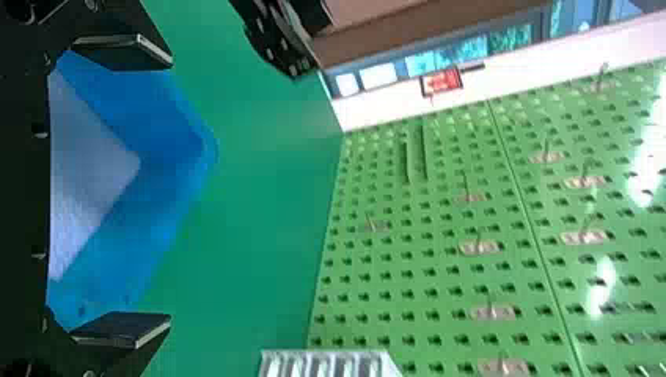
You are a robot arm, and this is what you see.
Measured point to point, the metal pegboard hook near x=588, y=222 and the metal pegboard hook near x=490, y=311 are twenty-nine centimetres apart.
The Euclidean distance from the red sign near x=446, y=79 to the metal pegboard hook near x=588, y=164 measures eighty-two centimetres.
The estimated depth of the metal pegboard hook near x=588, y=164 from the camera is seventy-nine centimetres.
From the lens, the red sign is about one hundred forty-nine centimetres away.
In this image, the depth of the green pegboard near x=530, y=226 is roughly seventy-four centimetres.
